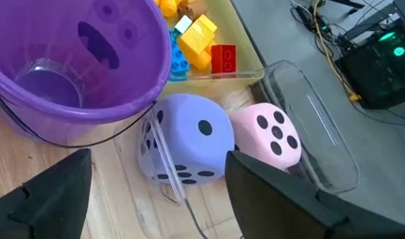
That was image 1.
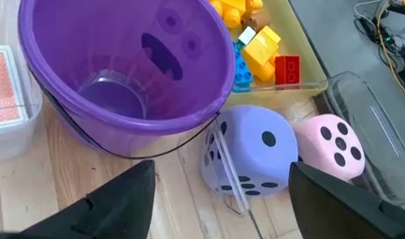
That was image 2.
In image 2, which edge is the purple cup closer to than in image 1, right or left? Right.
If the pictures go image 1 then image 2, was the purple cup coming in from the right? No.
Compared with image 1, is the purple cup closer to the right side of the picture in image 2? Yes.
